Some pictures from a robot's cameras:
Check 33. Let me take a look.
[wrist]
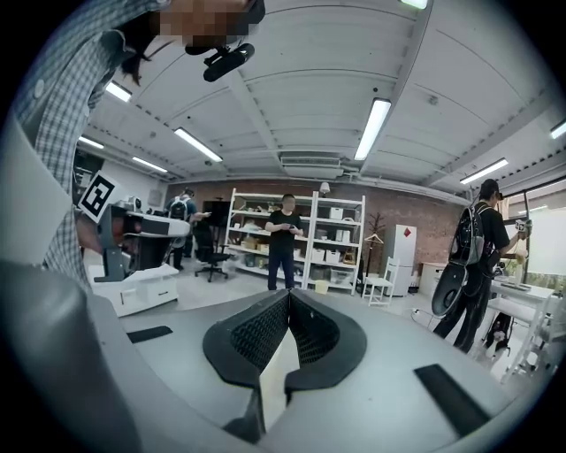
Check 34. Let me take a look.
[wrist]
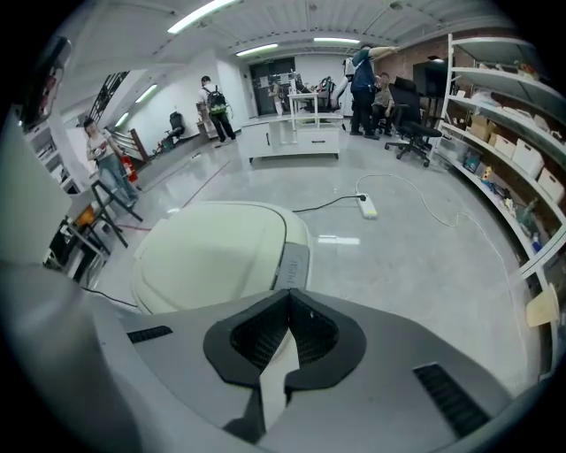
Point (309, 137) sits 113 cm from the camera.
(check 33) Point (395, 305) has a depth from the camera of 179 cm.
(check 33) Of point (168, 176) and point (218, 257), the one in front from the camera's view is point (218, 257).
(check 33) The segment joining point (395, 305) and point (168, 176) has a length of 823 cm.
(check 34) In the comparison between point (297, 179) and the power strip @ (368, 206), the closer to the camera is the power strip @ (368, 206).
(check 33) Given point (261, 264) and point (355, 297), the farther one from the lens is point (261, 264).
